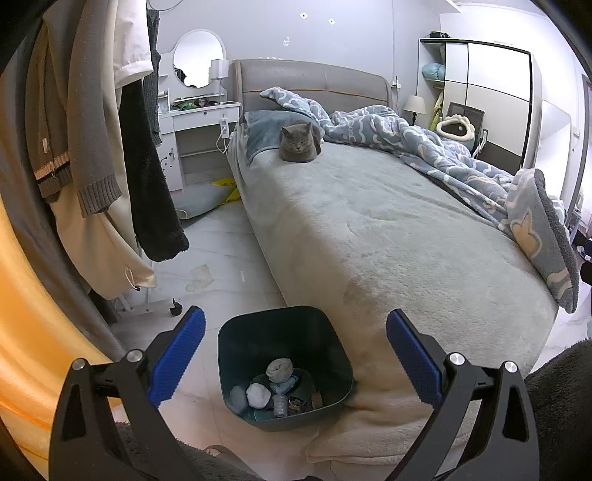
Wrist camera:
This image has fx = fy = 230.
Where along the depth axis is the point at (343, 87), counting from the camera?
163.7 centimetres or so.
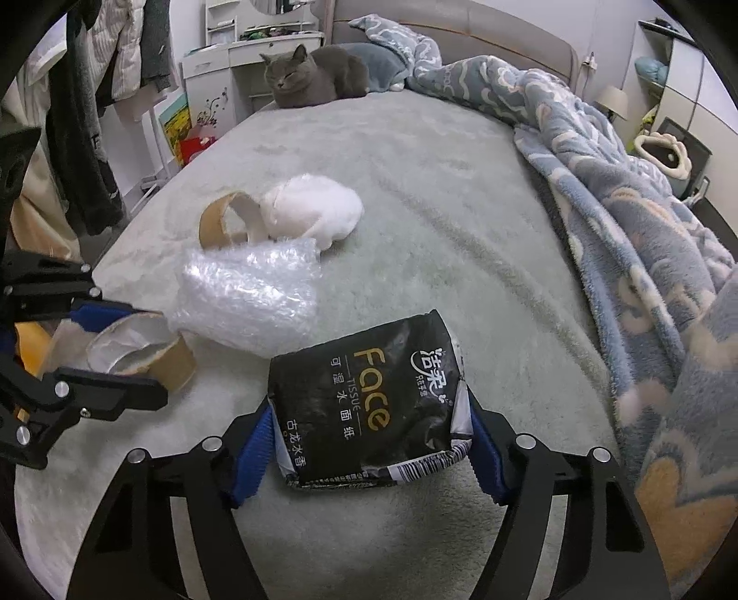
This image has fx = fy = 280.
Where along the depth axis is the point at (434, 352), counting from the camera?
9.7 centimetres or so.
